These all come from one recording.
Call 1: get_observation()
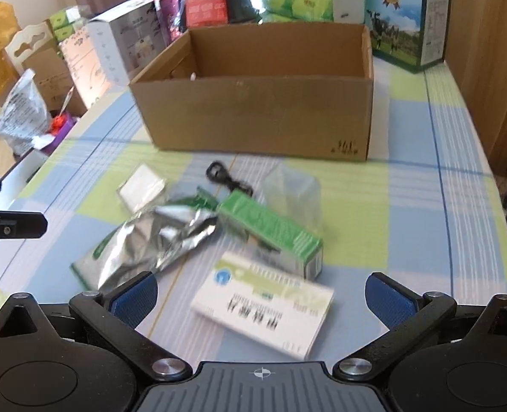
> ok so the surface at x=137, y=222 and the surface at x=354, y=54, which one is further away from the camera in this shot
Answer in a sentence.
Seen from the camera, of the surface at x=137, y=222 and the surface at x=354, y=54 the further one is the surface at x=354, y=54.
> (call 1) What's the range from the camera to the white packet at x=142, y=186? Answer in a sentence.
The camera is separated from the white packet at x=142, y=186 by 40.8 centimetres.
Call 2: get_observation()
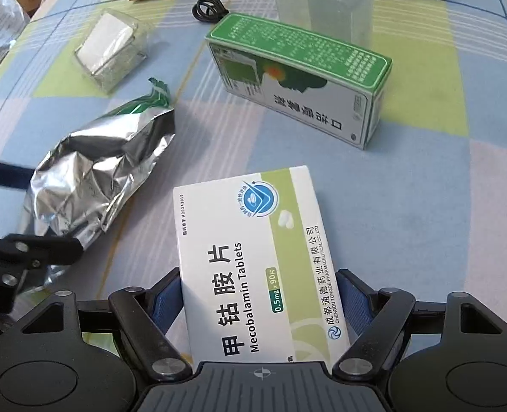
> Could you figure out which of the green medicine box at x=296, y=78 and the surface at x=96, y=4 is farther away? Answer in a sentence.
For the green medicine box at x=296, y=78 versus the surface at x=96, y=4, the deeper object is the surface at x=96, y=4.
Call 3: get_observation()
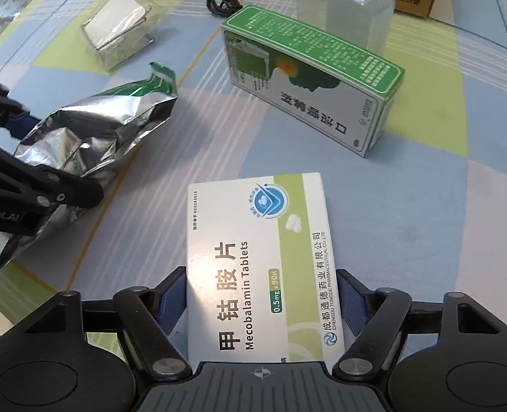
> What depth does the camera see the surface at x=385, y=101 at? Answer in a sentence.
From the lens, the surface at x=385, y=101 is about 14.7 centimetres away.
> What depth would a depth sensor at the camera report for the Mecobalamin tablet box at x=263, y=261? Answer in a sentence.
The camera is separated from the Mecobalamin tablet box at x=263, y=261 by 13.3 centimetres.
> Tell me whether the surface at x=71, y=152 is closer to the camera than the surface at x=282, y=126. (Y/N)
Y
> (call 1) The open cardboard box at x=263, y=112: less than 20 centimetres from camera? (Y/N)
N
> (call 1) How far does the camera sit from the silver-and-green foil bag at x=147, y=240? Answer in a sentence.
The range from the camera to the silver-and-green foil bag at x=147, y=240 is 34.5 centimetres.
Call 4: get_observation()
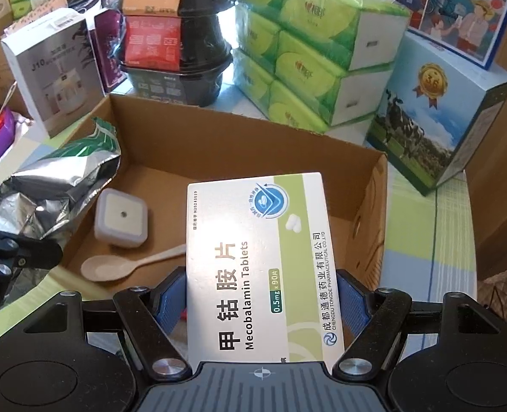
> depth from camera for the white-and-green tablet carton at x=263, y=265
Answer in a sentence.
The depth of the white-and-green tablet carton at x=263, y=265 is 13.2 centimetres.
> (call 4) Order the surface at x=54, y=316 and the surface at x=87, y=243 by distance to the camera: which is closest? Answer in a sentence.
Of the surface at x=54, y=316 and the surface at x=87, y=243, nearest the camera position is the surface at x=54, y=316.
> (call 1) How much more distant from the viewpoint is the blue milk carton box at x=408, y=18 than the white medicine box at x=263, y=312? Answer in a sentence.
The blue milk carton box at x=408, y=18 sits deeper in the scene than the white medicine box at x=263, y=312, by 21.0 centimetres.
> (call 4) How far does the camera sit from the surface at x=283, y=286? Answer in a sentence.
The surface at x=283, y=286 appears at a camera distance of 12.7 centimetres.
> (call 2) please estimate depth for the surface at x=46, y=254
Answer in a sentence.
Seen from the camera, the surface at x=46, y=254 lies at a depth of 15.4 centimetres.
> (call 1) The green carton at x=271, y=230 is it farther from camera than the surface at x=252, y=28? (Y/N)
N
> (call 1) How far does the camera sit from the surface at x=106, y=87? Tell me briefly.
The surface at x=106, y=87 is at a depth of 137.9 centimetres.
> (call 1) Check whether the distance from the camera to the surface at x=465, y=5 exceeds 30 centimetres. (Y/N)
Y
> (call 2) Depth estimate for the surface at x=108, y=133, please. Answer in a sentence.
The range from the camera to the surface at x=108, y=133 is 17.9 centimetres.
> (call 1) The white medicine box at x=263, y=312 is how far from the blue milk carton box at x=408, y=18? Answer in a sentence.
The direct distance between the blue milk carton box at x=408, y=18 and the white medicine box at x=263, y=312 works out to 58.6 centimetres.
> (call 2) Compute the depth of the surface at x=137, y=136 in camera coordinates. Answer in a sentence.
The distance from the camera to the surface at x=137, y=136 comes out to 18.2 centimetres.
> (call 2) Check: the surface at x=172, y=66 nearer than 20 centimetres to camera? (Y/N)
N
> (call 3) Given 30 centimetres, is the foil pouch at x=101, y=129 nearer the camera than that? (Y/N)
Y
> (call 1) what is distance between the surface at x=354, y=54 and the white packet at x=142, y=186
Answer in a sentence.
As the crow flies, the surface at x=354, y=54 to the white packet at x=142, y=186 is 41.6 centimetres.
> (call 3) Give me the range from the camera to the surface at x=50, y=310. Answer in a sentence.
The range from the camera to the surface at x=50, y=310 is 7.2 centimetres.
